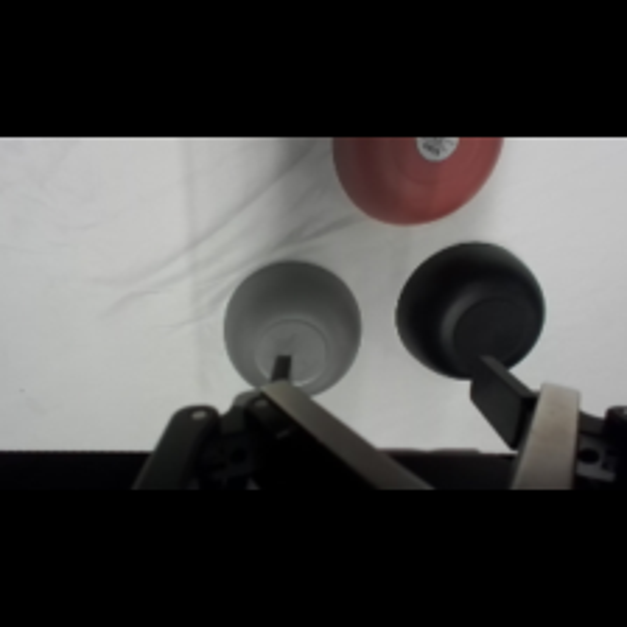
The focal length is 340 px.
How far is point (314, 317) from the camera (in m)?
0.38
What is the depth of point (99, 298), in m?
0.41
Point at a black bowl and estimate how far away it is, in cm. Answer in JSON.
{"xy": [468, 312], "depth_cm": 38.5}
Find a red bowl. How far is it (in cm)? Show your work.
Pixel: (415, 172)
Opposite edges: (340, 181), (485, 181)
Size in pixels = 485 − 340 = 145 px
Actual size ≈ 15.4 cm
Distance from the camera = focal length × actual size ÷ size in pixels = 340 × 15.4 ÷ 145 = 36.1 cm
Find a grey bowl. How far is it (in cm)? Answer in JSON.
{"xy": [292, 326], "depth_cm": 37.0}
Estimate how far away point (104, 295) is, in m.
0.41
